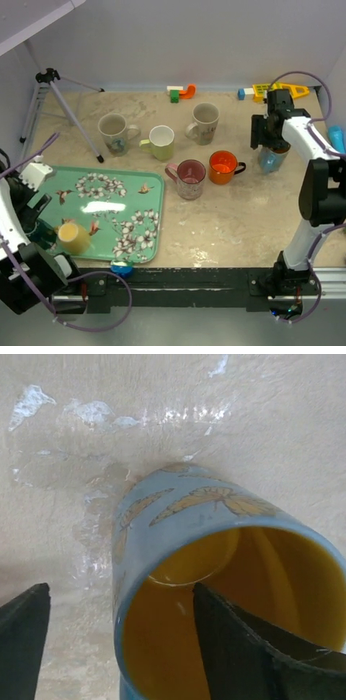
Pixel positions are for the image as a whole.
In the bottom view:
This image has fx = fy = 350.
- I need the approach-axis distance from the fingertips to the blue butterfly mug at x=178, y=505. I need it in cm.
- 1.9 cm
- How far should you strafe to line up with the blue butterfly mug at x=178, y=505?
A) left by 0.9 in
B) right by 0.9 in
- B
